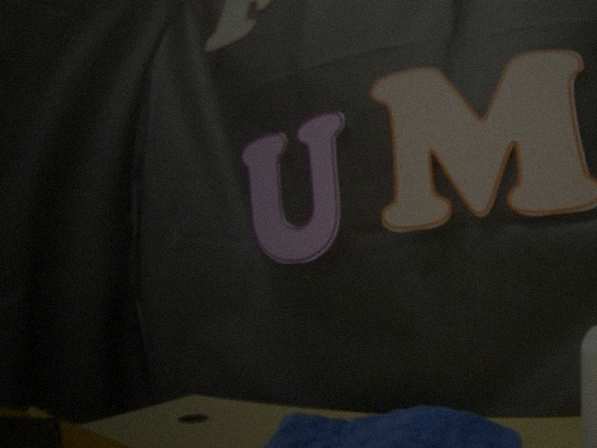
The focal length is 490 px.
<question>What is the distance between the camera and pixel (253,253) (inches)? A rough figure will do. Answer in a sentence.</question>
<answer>The camera is 40 inches from pixel (253,253).</answer>
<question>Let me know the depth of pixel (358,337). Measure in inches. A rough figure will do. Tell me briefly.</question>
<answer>33 inches from the camera.</answer>
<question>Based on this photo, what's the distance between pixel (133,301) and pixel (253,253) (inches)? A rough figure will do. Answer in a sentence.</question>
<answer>I get 17 inches.</answer>
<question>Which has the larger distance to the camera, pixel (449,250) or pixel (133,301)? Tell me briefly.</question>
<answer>Pixel (133,301), I'd say.</answer>
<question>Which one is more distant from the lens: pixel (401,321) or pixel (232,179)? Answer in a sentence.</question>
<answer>Pixel (232,179) is the more distant one.</answer>
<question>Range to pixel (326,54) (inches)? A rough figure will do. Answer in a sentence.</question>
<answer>It's roughly 39 inches from the lens.</answer>
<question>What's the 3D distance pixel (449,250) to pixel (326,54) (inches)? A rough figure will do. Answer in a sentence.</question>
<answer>My estimate is 22 inches.</answer>
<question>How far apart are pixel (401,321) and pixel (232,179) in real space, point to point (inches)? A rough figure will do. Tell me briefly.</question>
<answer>Around 21 inches, point to point.</answer>
